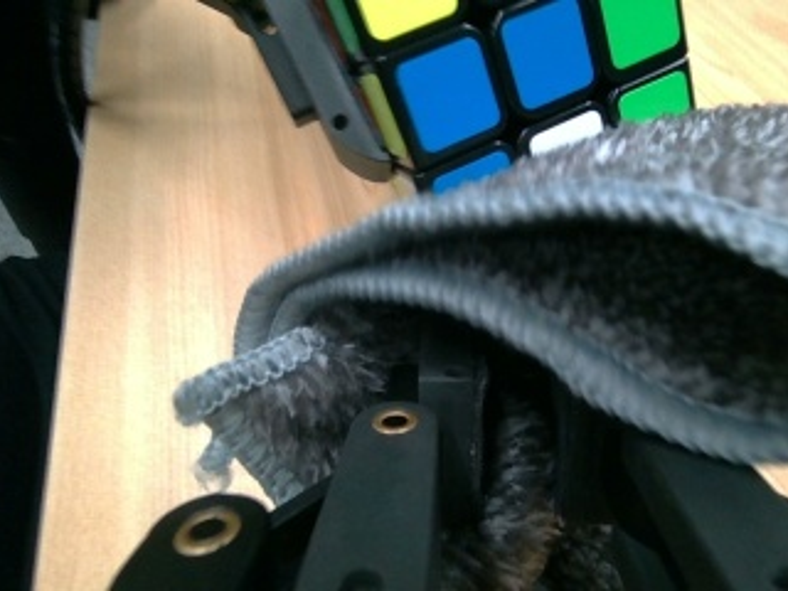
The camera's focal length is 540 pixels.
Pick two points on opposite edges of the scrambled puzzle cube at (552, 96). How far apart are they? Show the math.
True size ≈ 8.5 cm
Endpoints: (365, 96), (690, 96)
Size in the image = 690 − 365 = 325 px
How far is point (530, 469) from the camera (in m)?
0.083
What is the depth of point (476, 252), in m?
0.079
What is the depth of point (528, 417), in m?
0.085
